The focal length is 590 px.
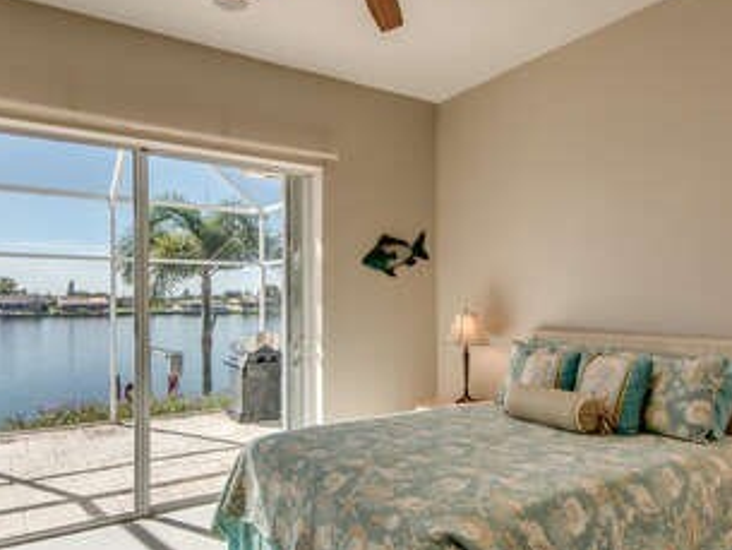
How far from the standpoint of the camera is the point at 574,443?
248 centimetres

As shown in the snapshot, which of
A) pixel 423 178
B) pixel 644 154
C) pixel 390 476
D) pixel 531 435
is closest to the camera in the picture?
pixel 390 476

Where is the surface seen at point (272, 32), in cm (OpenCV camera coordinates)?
(-54, -137, 356)

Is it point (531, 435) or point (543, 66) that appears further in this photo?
point (543, 66)

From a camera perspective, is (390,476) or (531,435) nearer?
(390,476)

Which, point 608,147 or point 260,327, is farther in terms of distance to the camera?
point 260,327

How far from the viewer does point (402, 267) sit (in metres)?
4.54

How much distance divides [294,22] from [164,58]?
2.63 ft

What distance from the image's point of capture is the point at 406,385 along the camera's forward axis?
451 cm

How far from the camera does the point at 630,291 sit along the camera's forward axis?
3306 millimetres

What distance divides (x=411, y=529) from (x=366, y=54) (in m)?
3.11

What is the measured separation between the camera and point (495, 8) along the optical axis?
131 inches

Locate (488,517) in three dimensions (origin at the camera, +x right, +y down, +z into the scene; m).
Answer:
(0.35, 0.70, 1.63)

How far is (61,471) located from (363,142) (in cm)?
310

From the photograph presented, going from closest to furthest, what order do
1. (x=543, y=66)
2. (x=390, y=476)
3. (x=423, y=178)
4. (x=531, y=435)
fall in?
(x=390, y=476) → (x=531, y=435) → (x=543, y=66) → (x=423, y=178)

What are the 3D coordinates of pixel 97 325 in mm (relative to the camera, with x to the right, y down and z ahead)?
(-1639, 321, 3594)

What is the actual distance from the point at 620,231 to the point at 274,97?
7.56 ft

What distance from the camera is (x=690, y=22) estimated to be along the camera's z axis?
3131 mm

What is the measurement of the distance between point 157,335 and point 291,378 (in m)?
0.99

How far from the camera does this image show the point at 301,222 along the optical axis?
4.26 m

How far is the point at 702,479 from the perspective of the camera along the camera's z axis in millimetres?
2178

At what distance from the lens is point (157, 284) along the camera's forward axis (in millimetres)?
3674

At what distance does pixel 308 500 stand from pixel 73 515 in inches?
85.2
